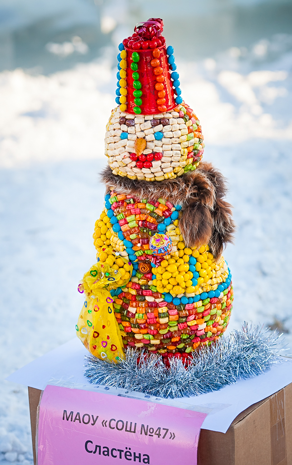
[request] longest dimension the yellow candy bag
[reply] around 0.2 m
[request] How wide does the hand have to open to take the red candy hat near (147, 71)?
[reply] around 0.1 m
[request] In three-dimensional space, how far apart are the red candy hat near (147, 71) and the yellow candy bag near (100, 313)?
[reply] around 0.4 m
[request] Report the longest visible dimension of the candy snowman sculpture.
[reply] around 0.6 m
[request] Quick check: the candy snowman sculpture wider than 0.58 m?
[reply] nope
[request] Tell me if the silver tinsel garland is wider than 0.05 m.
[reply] yep
